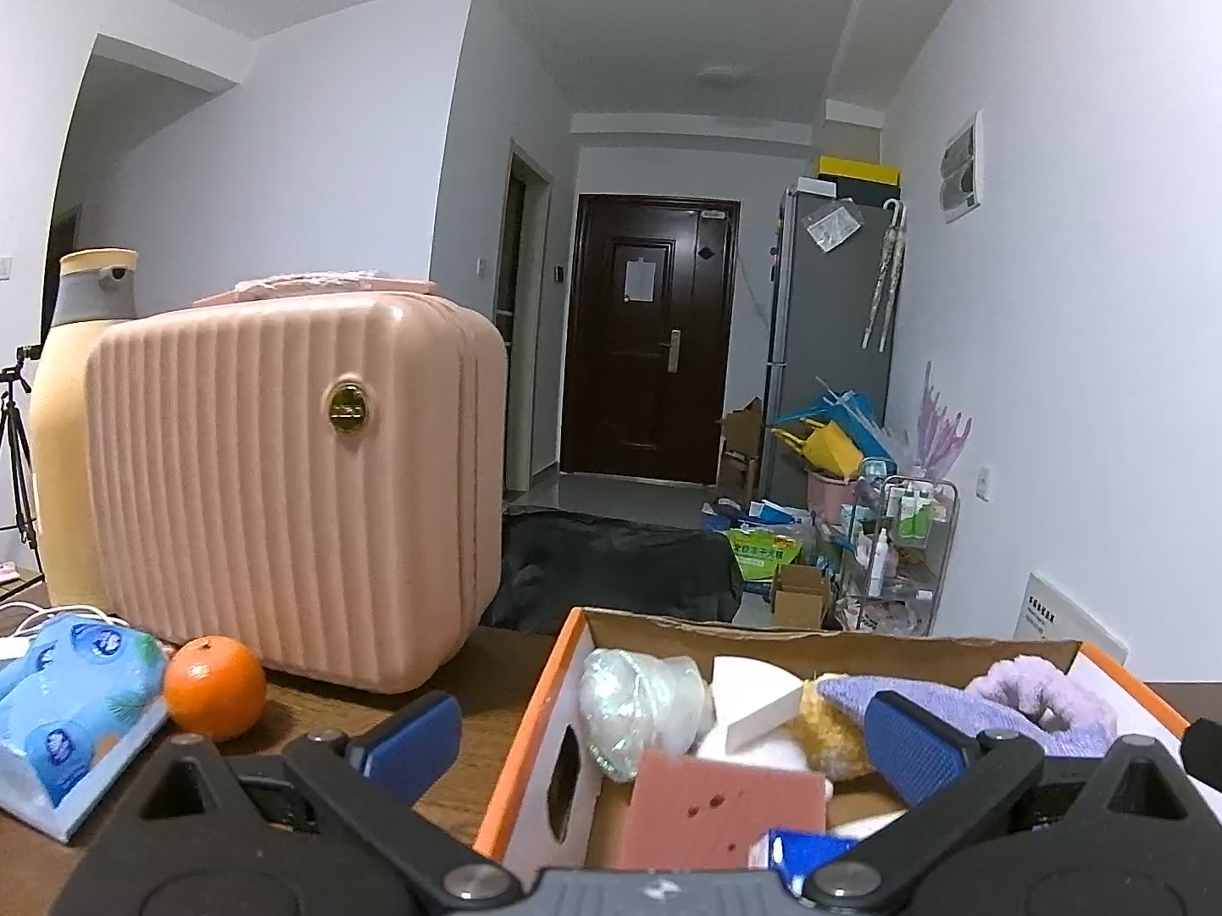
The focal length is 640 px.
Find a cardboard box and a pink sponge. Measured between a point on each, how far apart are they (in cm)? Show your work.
Cardboard box: pixel (802, 596), depth ~ 200.3 cm
Pink sponge: pixel (698, 814), depth ~ 20.4 cm
Gap across the image ~ 43.6 cm
Depth gap = 200.3 - 20.4 = 179.9 cm
Distance = sqrt(gap across the image**2 + depth gap**2) = sqrt(43.6**2 + 179.9**2) = 185.1 cm
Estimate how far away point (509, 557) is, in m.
1.19
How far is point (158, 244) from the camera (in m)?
2.29
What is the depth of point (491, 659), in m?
0.42
